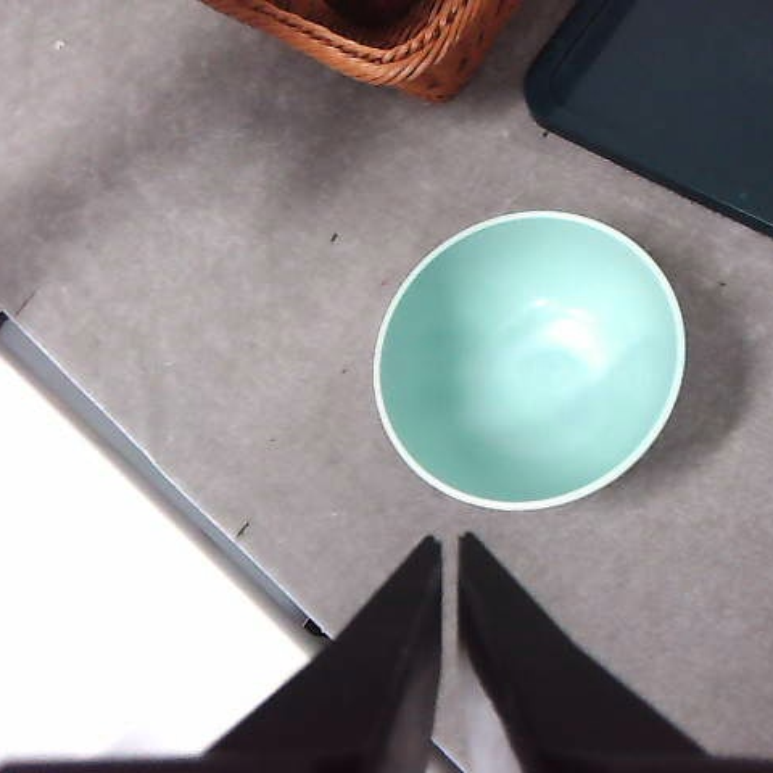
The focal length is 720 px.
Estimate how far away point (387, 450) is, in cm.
34.5
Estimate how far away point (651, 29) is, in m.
0.360
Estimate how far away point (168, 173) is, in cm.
44.6
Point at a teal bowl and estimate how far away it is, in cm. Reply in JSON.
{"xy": [532, 359], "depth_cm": 33.2}
